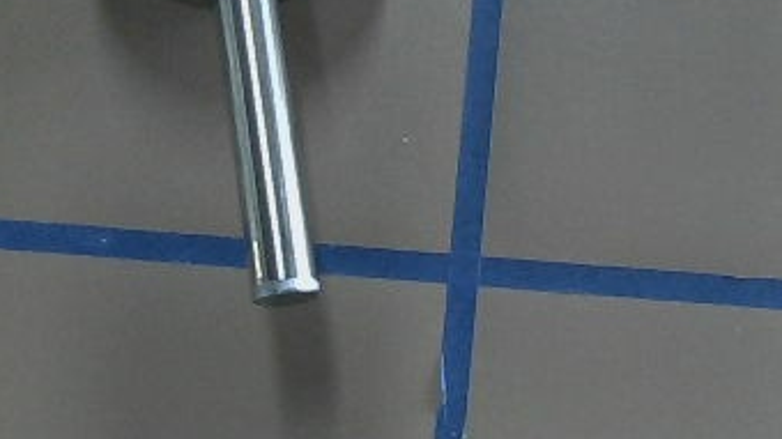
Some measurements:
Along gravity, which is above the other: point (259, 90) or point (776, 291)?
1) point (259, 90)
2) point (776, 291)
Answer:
1
